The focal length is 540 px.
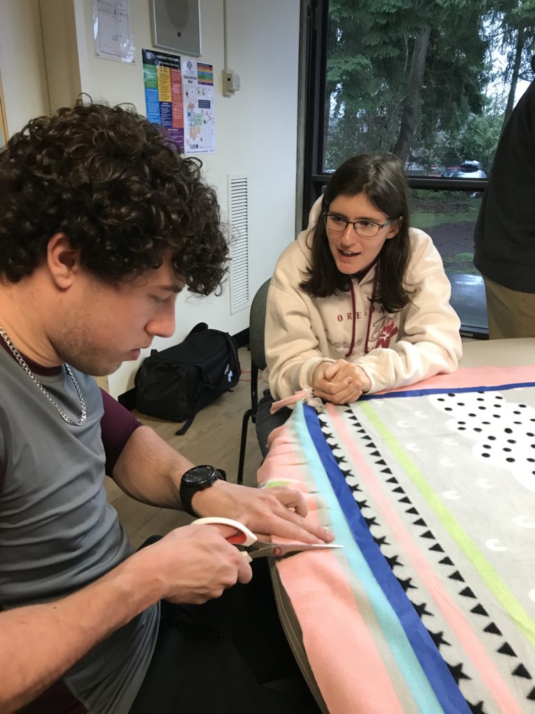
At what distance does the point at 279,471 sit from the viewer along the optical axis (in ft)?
3.02

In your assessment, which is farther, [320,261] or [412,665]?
[320,261]

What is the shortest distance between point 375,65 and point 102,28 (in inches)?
79.8

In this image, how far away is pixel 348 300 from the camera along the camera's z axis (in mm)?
1526

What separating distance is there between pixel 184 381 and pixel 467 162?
2.35 meters

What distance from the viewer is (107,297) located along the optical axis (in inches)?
27.6

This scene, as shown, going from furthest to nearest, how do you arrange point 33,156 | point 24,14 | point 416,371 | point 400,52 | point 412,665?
point 400,52, point 24,14, point 416,371, point 33,156, point 412,665

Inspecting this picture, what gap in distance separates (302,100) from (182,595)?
377cm

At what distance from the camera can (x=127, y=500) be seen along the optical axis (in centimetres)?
214

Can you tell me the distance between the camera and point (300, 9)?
11.9 ft

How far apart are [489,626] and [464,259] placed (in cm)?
349

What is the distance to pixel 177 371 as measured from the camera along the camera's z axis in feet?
8.87

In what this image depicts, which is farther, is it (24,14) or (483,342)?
(24,14)

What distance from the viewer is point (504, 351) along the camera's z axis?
1428mm

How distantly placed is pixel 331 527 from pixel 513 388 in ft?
2.11

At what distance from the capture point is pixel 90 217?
648 mm

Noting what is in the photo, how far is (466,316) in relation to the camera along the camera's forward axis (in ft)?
12.5

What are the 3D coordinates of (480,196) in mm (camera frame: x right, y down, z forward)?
(1378, -1035, 3492)

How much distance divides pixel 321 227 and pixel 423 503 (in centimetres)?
90

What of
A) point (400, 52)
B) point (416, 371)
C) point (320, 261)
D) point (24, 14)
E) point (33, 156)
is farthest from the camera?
point (400, 52)

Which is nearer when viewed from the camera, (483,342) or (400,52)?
(483,342)

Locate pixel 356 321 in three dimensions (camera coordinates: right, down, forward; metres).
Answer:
(0.25, -0.10, 1.52)

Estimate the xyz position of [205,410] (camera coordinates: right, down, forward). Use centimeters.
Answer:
(-33, 28, 288)
